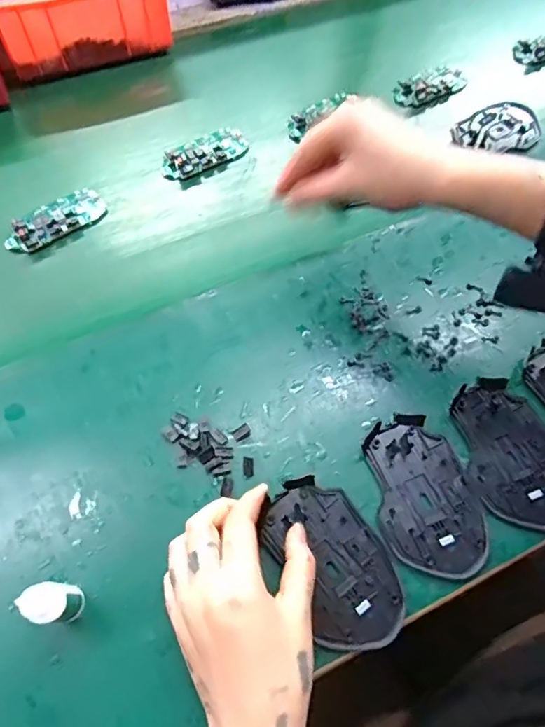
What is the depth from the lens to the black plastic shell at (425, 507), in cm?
36.3
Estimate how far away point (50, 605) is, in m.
0.29
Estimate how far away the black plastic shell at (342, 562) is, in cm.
33.8
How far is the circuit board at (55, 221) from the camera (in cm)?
48.5
